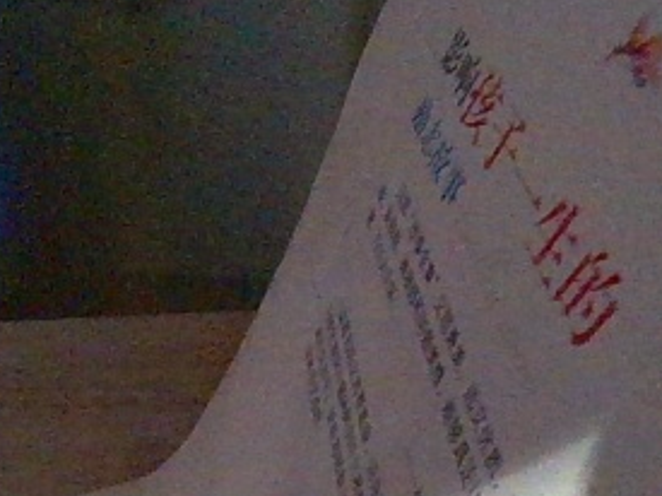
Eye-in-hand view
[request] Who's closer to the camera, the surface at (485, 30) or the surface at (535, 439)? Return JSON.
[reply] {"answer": "surface at (535, 439)"}
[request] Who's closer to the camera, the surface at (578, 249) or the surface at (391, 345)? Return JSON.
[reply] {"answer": "surface at (578, 249)"}
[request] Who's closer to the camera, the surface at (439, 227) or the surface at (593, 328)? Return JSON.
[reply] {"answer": "surface at (593, 328)"}
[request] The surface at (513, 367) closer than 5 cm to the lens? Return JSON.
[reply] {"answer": false}
